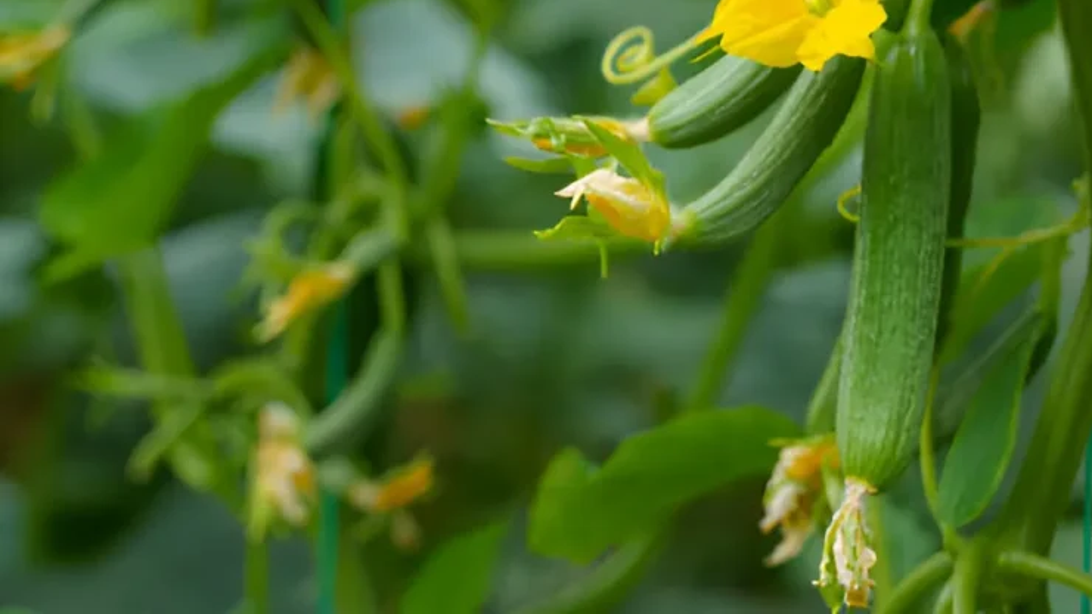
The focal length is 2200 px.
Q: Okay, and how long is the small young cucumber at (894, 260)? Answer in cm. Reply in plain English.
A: It's 8.9 centimetres long.
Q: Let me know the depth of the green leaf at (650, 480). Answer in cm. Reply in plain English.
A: The green leaf at (650, 480) sits about 55.1 centimetres away.
